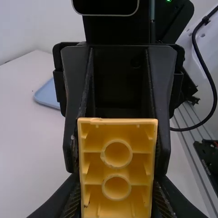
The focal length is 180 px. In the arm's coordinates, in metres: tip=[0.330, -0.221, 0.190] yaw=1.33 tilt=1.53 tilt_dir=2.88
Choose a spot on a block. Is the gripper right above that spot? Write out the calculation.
Block: at (117, 168)
Going straight down, the gripper lands at: (116, 175)
Gap right in the picture ≈ -0.005 m
Gap up in the picture ≈ -0.013 m (measured in the arm's xy plane; from this camera angle, the point appears above the landing spot)
Picture right, in the arm's axes = (cos(yaw), sin(yaw)) = (cos(1.33), sin(1.33)) = (0.238, 0.971)
Picture up, in the arm's axes = (-sin(yaw), cos(yaw)) = (-0.971, 0.238)
Move = gap right · picture right + gap up · picture up = -0.005 · (0.238, 0.971) + (-0.013) · (-0.971, 0.238) = (0.011, -0.008) m
New position = tip + move = (0.330, -0.221) + (0.011, -0.008) = (0.341, -0.229) m
Distance to move = √(0.011² + (-0.008)²) = 0.014 m
Lined up (within 0.02 m)? 0.014 < 0.02, so yes
